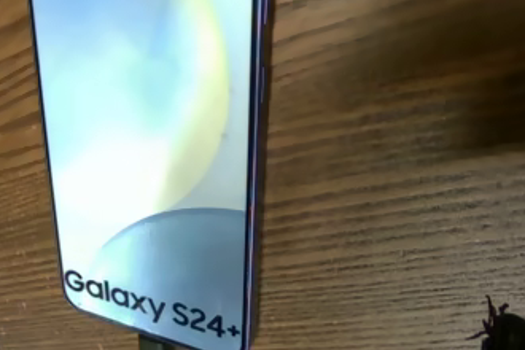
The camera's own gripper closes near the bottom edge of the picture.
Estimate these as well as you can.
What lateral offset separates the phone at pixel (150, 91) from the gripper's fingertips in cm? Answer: 2.5 centimeters to the left
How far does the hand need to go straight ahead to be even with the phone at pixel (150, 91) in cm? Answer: 7.0 centimeters
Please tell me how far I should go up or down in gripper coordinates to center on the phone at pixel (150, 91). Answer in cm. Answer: 2.5 centimeters up
